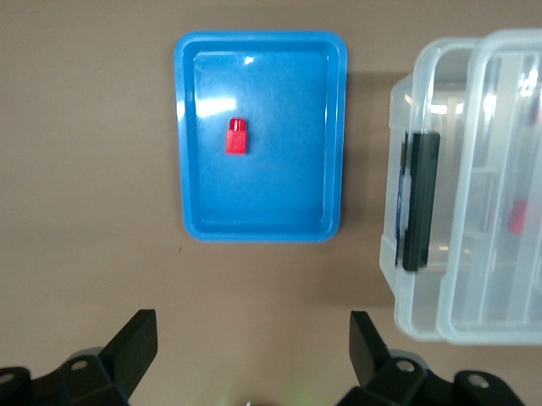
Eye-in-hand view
The depth of the blue tray at (281, 80) is 52.6 cm.
Looking through the wrist camera, the vertical separation between the gripper's forward line and the blue tray at (281, 80) is 23.2 cm up.
With respect to the fingers, the blue tray at (281, 80) is located on the right.
